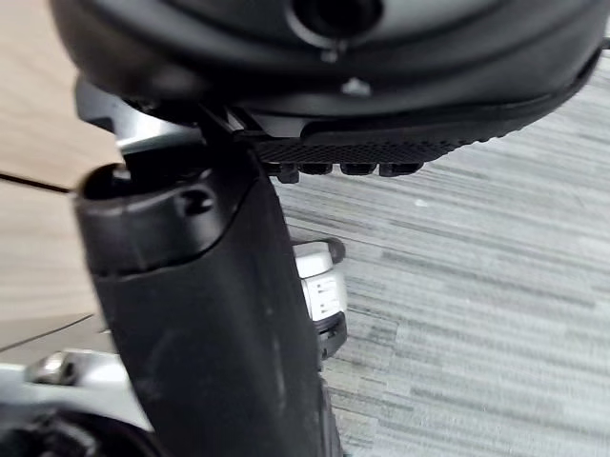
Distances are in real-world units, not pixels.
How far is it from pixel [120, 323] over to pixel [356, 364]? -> The distance is about 60.5 cm.
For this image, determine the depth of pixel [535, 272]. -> 57.5 cm from the camera.
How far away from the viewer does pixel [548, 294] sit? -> Depth: 57.0 cm.
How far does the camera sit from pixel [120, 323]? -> Looks like 4.8 cm.
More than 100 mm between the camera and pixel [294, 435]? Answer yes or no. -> no
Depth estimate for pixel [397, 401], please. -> The depth is 57.4 cm.
